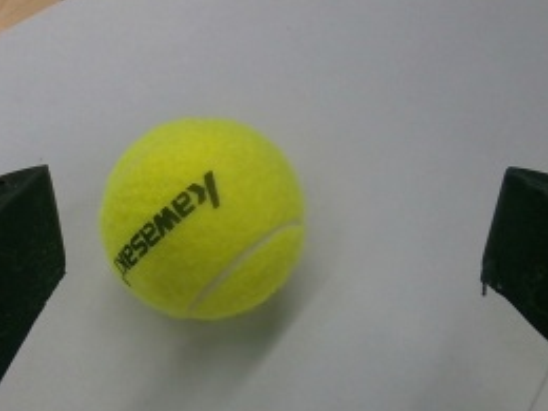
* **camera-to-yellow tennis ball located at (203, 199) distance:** 120 mm
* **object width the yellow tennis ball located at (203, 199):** 60 mm
